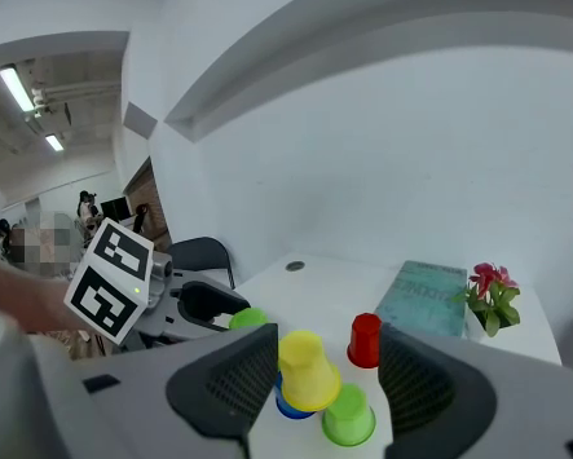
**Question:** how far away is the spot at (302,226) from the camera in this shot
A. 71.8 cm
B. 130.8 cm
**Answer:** A

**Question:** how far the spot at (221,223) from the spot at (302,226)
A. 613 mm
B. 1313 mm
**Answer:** A

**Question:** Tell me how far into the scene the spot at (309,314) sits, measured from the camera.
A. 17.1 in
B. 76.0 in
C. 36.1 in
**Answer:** A

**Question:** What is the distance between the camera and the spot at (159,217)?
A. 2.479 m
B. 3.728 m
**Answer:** A

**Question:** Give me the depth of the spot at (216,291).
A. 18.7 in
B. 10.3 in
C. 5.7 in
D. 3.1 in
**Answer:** B

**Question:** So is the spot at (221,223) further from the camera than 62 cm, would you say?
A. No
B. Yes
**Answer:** B

